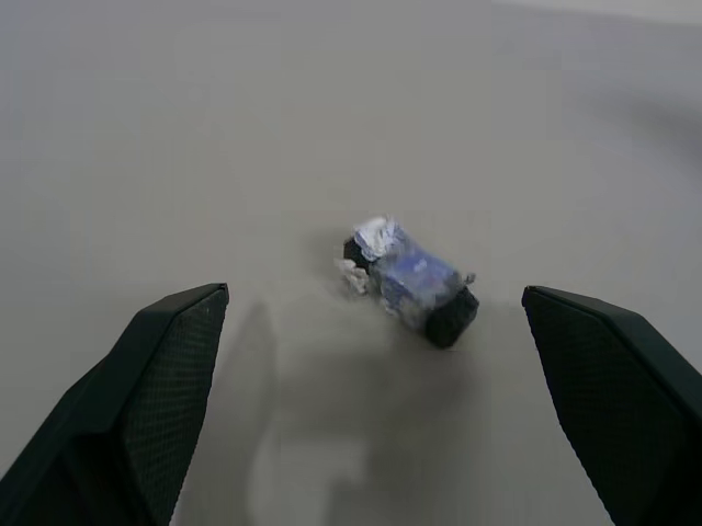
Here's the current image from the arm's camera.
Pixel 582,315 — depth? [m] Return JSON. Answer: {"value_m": 0.08}
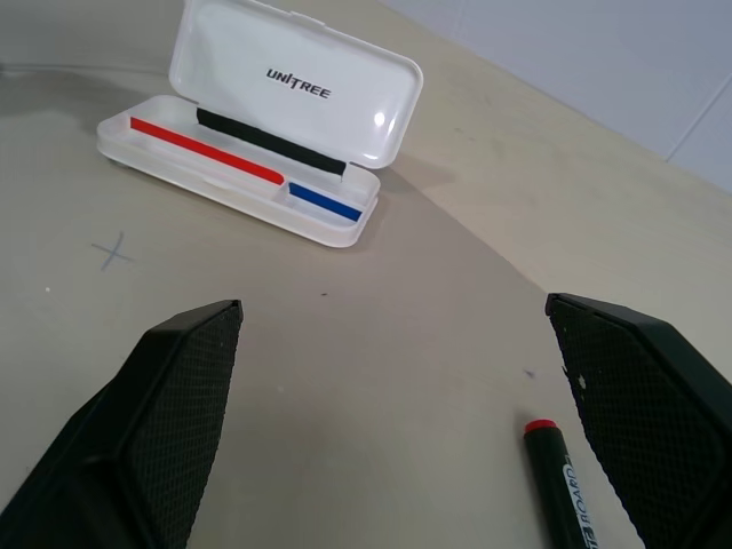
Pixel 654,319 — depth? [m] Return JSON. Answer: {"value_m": 0.08}
